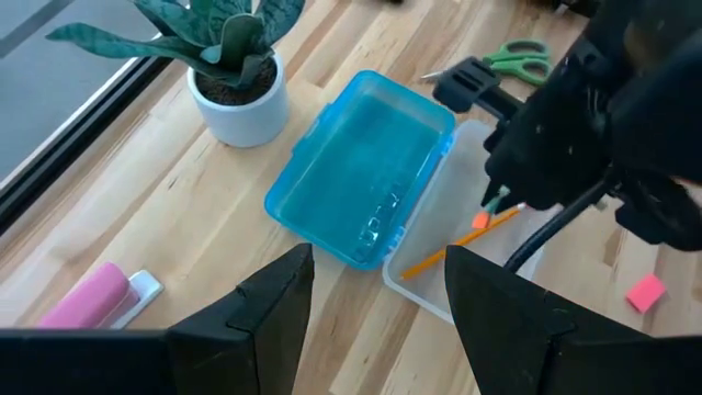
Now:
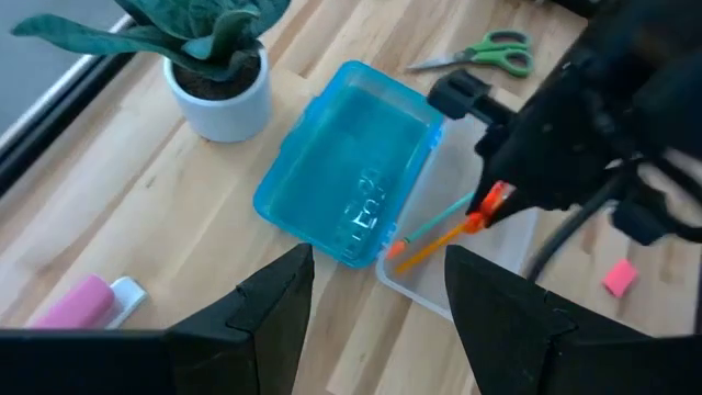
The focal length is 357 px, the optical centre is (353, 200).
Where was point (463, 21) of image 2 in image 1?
[480, 32]
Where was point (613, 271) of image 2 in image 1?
[639, 286]
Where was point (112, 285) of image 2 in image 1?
[130, 278]
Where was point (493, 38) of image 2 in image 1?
[510, 48]
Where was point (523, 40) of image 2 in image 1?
[542, 49]
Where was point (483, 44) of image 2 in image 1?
[499, 54]
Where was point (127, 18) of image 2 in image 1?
[161, 34]
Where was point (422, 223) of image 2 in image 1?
[432, 228]
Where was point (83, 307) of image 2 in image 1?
[100, 293]
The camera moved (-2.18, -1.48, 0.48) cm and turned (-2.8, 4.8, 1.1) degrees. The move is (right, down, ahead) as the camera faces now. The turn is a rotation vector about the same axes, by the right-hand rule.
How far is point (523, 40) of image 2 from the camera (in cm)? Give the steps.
Match in image 1: (542, 49)
Lens distortion: small
Without the rotation = (542, 49) rotated by (2.8, -4.8, -1.1) degrees = (506, 31)
Disparity in x = 506 − 523 = -17 px
Pixels from centre = 506 − 353 = 153 px
Depth = (focal length × move right − pixels from centre × move ahead) ÷ disparity = (357 × (-2.18) − 153 × 0.48) ÷ (-17) = (-778.26 − 73.44) ÷ (-17) = -851.7 ÷ (-17) = 50.1 cm
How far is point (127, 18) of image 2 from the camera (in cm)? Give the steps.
Match in image 1: (161, 34)
Lens distortion: small
Without the rotation = (161, 34) rotated by (2.8, -4.8, -1.1) degrees = (111, 7)
Disparity in x = 111 − 127 = -16 px
Pixels from centre = 111 − 353 = -242 px
Depth = (focal length × move right − pixels from centre × move ahead) ÷ disparity = (357 × (-2.18) − (-242) × 0.48) ÷ (-16) = (-778.26 − (-116.16)) ÷ (-16) = -662.1 ÷ (-16) = 41.4 cm
